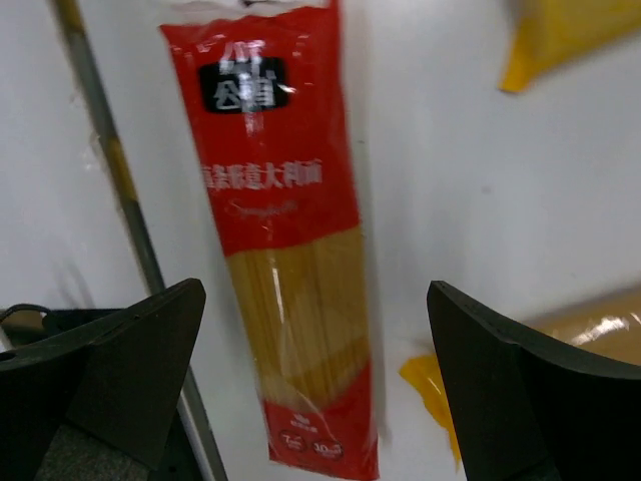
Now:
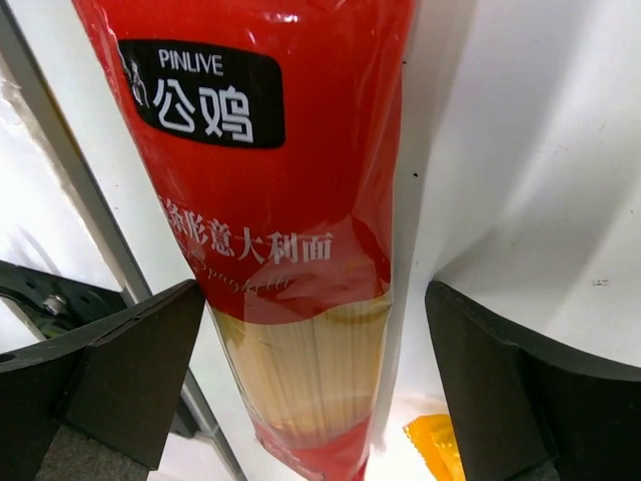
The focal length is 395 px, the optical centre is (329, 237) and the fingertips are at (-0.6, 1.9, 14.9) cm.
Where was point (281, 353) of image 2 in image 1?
[291, 282]
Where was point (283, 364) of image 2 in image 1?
[293, 296]
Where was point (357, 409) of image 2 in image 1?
[356, 353]
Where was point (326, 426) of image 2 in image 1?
[332, 376]
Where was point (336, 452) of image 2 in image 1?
[346, 411]
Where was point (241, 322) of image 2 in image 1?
[265, 251]
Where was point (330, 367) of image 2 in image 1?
[329, 299]
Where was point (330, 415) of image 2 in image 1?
[335, 361]
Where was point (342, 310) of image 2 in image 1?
[331, 234]
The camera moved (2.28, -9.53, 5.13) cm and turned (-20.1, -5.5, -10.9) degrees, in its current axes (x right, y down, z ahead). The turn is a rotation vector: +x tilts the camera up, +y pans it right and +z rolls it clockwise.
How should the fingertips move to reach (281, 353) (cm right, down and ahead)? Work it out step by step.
In image 1: (291, 282)
Lens distortion: small
Without the rotation = (291, 282) rotated by (20.1, 5.5, 10.9) degrees = (334, 138)
Disparity in y = 138 - 353 = -215 px
Pixels from centre = 138 - 237 = -99 px
Depth = (focal length * move down - pixels from centre * move ahead) / disparity = (395 * (-9.53) - (-99) * 5.13) / (-215) = (-3764.35 - (-507.87)) / (-215) = -3256.48 / (-215) = 15.1 cm
Right of the camera = (x - centre x) * depth / focal length = (281 - 329) * 15.1 / 395 = -1.8 cm
Down from the camera = (y - centre y) * depth / focal length = (353 - 237) * 15.1 / 395 = 4.4 cm
Offset = (right, down, depth) - fingertips = (-1.8, 4.4, 15.1) - (-0.6, 1.9, 14.9) = (-1.2, 2.5, 0.2) cm
Between the fingers? maybe
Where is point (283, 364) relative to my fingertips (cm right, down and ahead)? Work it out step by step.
In image 1: (293, 296)
Lens distortion: small
Without the rotation = (293, 296) rotated by (20.1, 5.5, 10.9) degrees = (334, 152)
Disparity in y = 152 - 364 = -212 px
Pixels from centre = 152 - 237 = -85 px
Depth = (focal length * move down - pixels from centre * move ahead) / disparity = (395 * (-9.53) - (-85) * 5.13) / (-212) = (-3764.35 - (-436.05)) / (-212) = -3328.3 / (-212) = 15.7 cm
Right of the camera = (x - centre x) * depth / focal length = (283 - 329) * 15.7 / 395 = -1.8 cm
Down from the camera = (y - centre y) * depth / focal length = (364 - 237) * 15.7 / 395 = 5.0 cm
Offset = (right, down, depth) - fingertips = (-1.8, 5.0, 15.7) - (-0.6, 1.9, 14.9) = (-1.2, 3.1, 0.8) cm
Between the fingers? no
